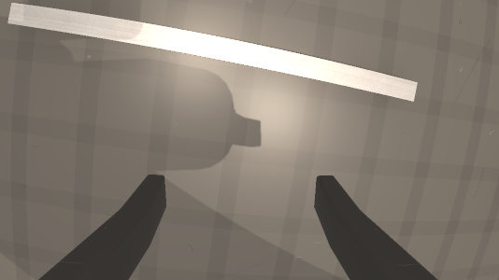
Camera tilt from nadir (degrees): 15
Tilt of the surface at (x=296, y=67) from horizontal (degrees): 0
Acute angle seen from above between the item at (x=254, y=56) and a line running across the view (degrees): 12
